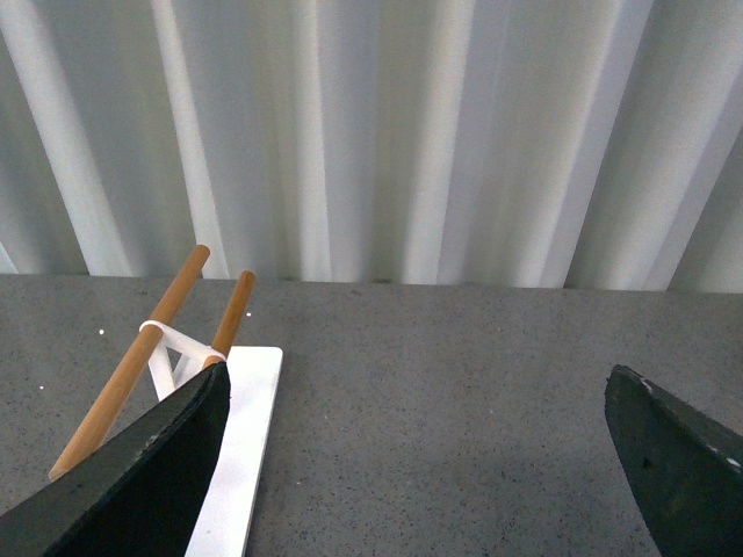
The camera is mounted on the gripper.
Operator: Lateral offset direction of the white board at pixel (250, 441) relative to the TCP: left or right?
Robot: left
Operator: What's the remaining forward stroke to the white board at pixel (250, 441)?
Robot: 20.9 cm
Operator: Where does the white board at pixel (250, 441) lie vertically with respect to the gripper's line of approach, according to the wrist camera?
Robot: 25.7 cm down
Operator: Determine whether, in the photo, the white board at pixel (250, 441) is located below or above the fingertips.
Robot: below
